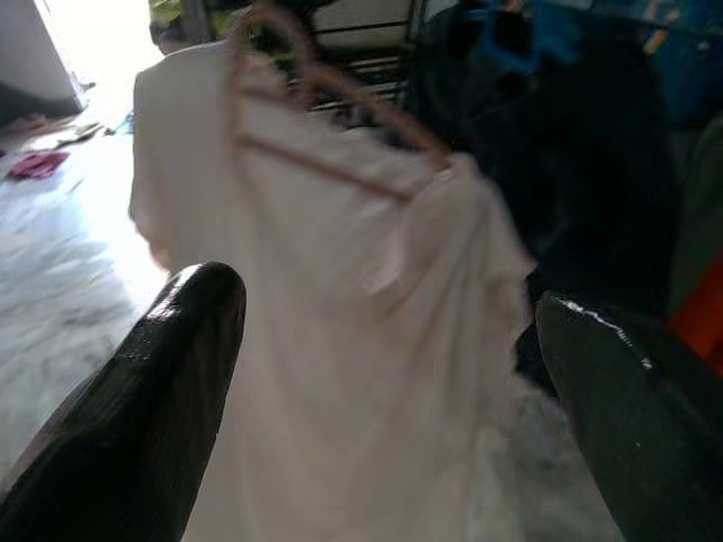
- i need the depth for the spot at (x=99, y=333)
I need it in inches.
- 45.4 inches
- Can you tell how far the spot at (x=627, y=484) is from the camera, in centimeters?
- 7.1 centimeters
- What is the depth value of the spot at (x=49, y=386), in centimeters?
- 103.3 centimeters
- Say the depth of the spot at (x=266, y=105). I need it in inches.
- 13.9 inches
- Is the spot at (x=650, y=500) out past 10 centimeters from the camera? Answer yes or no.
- No
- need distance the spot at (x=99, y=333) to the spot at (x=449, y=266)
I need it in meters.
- 1.115 meters
